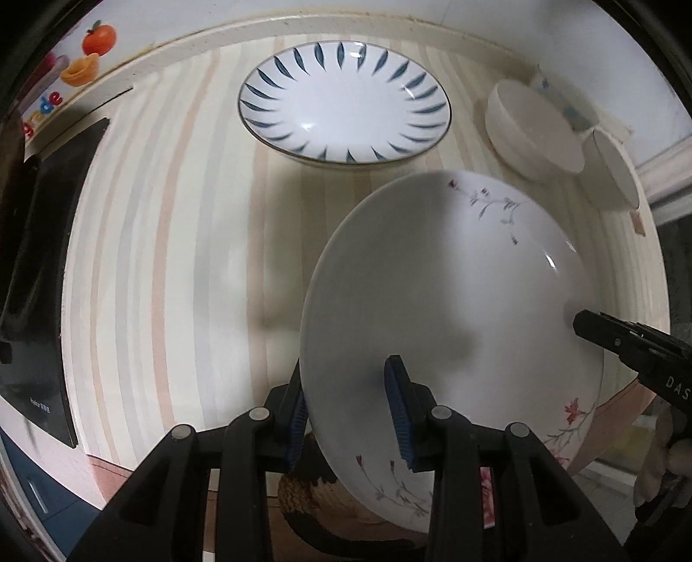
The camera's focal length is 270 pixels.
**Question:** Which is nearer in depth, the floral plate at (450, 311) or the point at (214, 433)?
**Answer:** point at (214, 433)

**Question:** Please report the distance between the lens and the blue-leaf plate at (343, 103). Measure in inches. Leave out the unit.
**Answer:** 8.4

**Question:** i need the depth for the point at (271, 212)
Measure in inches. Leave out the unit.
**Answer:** 7.6

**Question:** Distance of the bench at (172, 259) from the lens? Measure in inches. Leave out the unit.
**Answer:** 7.2

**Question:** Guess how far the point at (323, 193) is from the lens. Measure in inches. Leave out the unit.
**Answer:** 7.9

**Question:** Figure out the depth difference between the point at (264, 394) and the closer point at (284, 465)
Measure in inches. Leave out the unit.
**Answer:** 4.4

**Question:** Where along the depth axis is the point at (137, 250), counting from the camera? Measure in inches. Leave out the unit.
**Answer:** 7.1

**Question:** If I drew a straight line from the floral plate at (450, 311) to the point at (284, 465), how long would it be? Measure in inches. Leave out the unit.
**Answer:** 5.4

